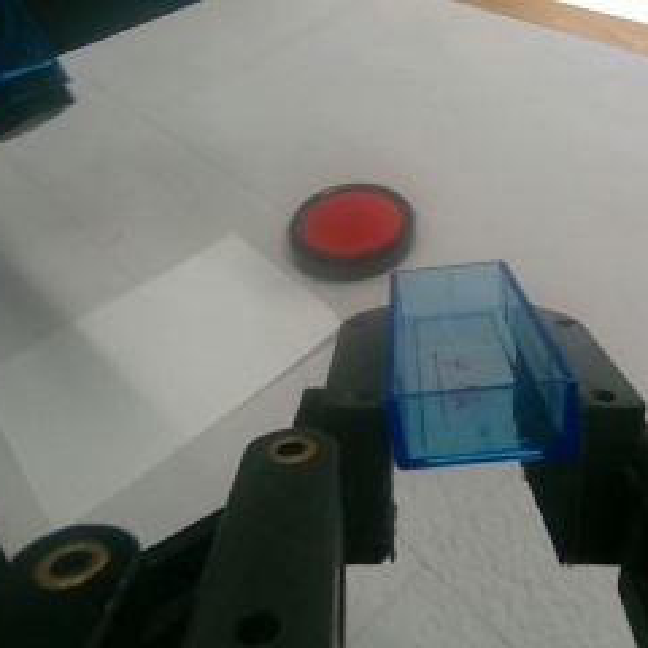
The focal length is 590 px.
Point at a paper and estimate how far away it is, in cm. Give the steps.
Pixel: (120, 384)
Edges: (15, 455), (303, 290)
Apparent size = sqrt((303 - 15)^2 + (455 - 290)^2) = 332 px
Real size: about 14.6 cm
Depth = focal length * real size / apparent size = 590 * 14.6 / 332 = 25.9 cm
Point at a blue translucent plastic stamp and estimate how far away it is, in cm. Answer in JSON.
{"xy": [503, 419], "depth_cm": 7.7}
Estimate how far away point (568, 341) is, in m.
0.092
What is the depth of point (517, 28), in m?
0.491
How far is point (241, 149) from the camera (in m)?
0.398
